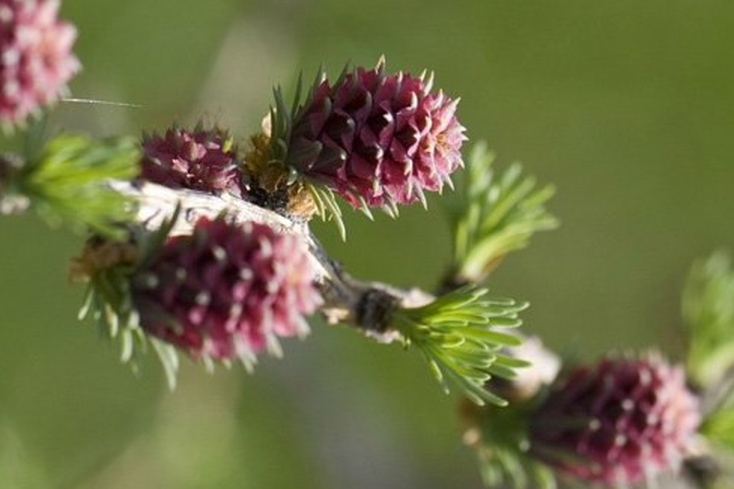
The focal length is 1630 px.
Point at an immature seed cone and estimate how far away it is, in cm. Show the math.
Position in the image: (226, 289)
Edges: (131, 298), (313, 280)
Size in the image = sqrt((313 - 131)^2 + (298 - 280)^2) = 183 px
Actual size: about 1.2 cm
Distance = focal length * actual size / size in the image = 1630 * 1.2 / 183 = 10.7 cm
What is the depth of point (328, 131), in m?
0.109
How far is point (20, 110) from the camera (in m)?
0.110
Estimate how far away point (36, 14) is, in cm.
10.8
